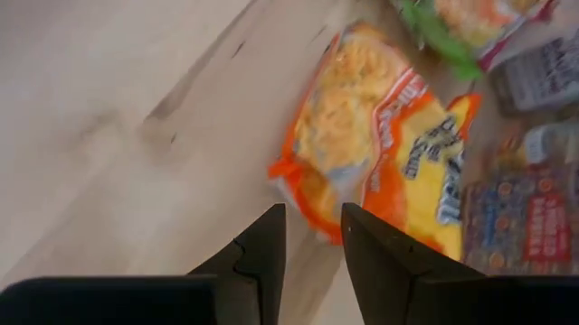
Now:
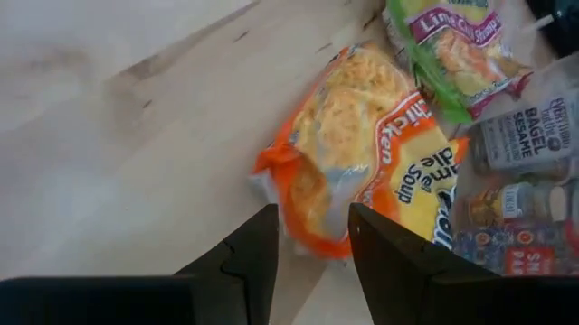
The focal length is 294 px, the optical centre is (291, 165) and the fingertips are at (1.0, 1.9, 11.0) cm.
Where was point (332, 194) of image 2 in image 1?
[337, 189]
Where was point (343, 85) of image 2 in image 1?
[333, 84]
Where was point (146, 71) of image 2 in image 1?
[166, 111]
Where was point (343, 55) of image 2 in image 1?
[334, 46]
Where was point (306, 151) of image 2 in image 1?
[307, 157]
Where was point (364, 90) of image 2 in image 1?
[353, 85]
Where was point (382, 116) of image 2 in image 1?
[376, 104]
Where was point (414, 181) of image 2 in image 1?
[421, 153]
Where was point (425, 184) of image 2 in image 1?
[433, 153]
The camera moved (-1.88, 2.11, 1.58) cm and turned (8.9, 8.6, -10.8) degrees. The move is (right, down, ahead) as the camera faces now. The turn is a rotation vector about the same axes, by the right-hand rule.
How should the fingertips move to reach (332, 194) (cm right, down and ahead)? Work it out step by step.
Same point in image 1: (337, 189)
Lens distortion: small
Without the rotation = (337, 189) rotated by (-8.9, -8.6, 10.8) degrees = (284, 239)
Parallax in x = 284 - 332 = -48 px
Pixels from centre = 284 - 291 = -7 px
Depth = (focal length * move right - pixels from centre * move ahead) / parallax = (294 * (-1.88) - (-7) * 1.58) / (-48) = (-552.72 - (-11.06)) / (-48) = -541.66 / (-48) = 11.3 cm
Right of the camera = (x - centre x) * depth / focal length = (332 - 291) * 11.3 / 294 = 1.6 cm
Down from the camera = (y - centre y) * depth / focal length = (194 - 165) * 11.3 / 294 = 1.1 cm
From the fingertips = (right, down, depth) - fingertips = (1.6, 1.1, 11.3) - (1.0, 1.9, 11.0) = (0.6, -0.8, 0.3) cm
Between the fingers? maybe
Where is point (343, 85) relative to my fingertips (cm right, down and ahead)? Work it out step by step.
Same point in image 1: (333, 84)
Lens distortion: small
Without the rotation = (333, 84) rotated by (-8.9, -8.6, 10.8) degrees = (298, 137)
Parallax in y = 137 - 85 = 52 px
Pixels from centre = 137 - 165 = -28 px
Depth = (focal length * move down - pixels from centre * move ahead) / parallax = (294 * 2.11 - (-28) * 1.58) / 52 = (620.34 - (-44.24)) / 52 = 664.58 / 52 = 12.8 cm
Right of the camera = (x - centre x) * depth / focal length = (343 - 291) * 12.8 / 294 = 2.3 cm
Down from the camera = (y - centre y) * depth / focal length = (85 - 165) * 12.8 / 294 = -3.5 cm
From the fingertips = (right, down, depth) - fingertips = (2.3, -3.5, 12.8) - (1.0, 1.9, 11.0) = (1.3, -5.4, 1.8) cm
Between the fingers? no
